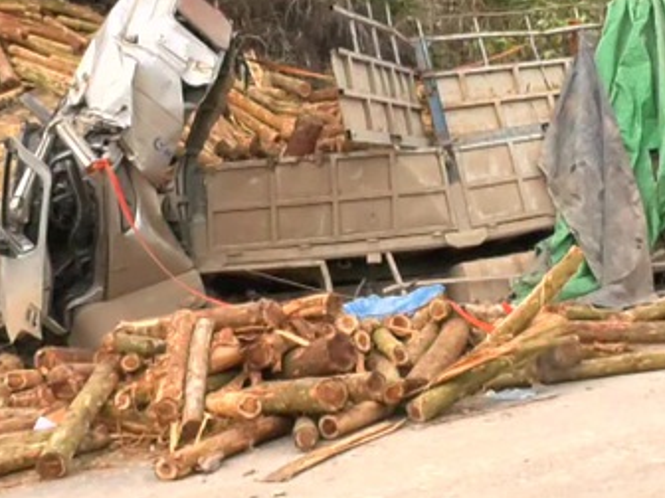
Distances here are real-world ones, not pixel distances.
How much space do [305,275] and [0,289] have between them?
2813 millimetres

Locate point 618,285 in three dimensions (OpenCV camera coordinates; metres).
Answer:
(2.45, 0.31, 10.20)

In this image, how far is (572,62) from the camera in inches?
442

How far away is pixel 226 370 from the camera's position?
6.86 m

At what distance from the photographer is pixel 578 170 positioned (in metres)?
10.6

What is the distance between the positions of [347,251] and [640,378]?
3451mm

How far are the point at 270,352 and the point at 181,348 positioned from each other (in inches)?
19.3

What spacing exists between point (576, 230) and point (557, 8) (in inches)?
218

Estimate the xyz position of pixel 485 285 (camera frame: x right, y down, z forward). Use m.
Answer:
(1.32, 0.31, 10.32)

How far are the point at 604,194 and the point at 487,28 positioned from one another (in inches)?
295

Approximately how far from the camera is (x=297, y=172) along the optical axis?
33.9 ft

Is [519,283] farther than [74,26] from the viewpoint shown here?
No

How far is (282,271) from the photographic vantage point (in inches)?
404

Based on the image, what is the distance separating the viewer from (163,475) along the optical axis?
618 cm

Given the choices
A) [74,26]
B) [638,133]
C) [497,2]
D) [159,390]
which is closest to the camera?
[159,390]

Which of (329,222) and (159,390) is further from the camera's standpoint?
(329,222)

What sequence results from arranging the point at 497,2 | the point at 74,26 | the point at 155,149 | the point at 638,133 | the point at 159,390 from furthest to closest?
the point at 497,2
the point at 74,26
the point at 638,133
the point at 155,149
the point at 159,390

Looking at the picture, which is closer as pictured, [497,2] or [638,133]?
[638,133]

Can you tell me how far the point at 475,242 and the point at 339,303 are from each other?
3438 millimetres

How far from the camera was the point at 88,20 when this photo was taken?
1449 cm

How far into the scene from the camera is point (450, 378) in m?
6.70

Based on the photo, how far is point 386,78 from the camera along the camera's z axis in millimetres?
10868

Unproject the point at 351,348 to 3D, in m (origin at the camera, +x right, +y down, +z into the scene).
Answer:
(0.11, 0.55, 6.68)
